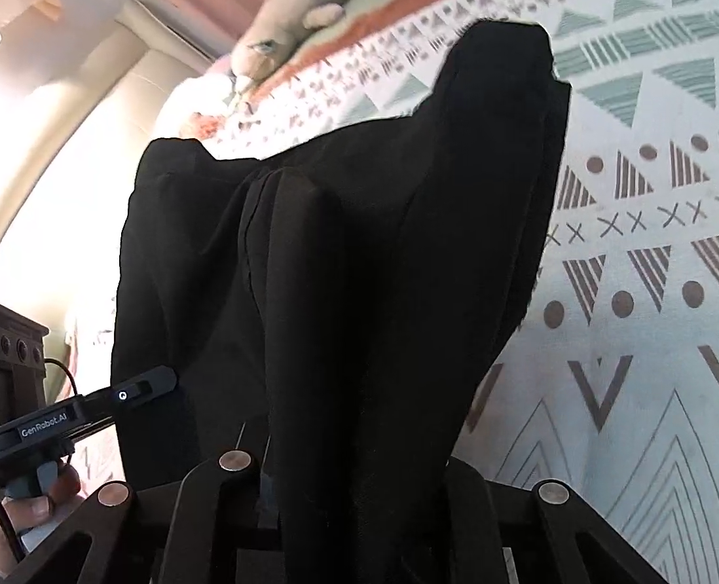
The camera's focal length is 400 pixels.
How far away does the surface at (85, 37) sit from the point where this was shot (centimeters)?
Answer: about 118.9 centimeters
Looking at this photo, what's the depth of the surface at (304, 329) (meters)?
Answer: about 0.076 meters
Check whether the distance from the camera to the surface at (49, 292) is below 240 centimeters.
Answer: yes
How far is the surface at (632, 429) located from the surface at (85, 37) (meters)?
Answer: about 1.944 meters
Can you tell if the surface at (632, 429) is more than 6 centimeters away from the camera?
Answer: yes
